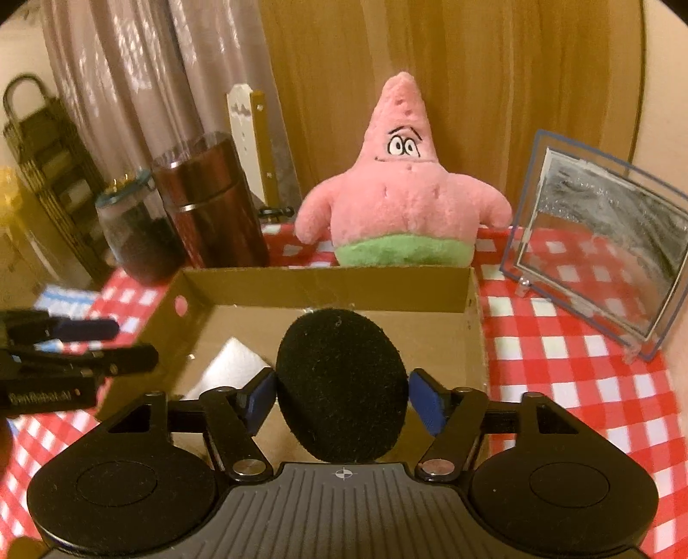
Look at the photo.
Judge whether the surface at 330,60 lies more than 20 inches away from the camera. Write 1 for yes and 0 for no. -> 0
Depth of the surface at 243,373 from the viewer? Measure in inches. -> 11.0 inches
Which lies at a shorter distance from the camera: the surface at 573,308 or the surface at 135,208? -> the surface at 573,308
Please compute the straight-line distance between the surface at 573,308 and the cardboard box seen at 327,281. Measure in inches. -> 10.8 inches
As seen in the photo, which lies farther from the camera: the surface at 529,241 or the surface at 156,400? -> the surface at 529,241
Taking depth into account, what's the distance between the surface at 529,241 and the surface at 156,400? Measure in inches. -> 14.1 inches
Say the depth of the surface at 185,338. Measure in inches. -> 13.8 inches
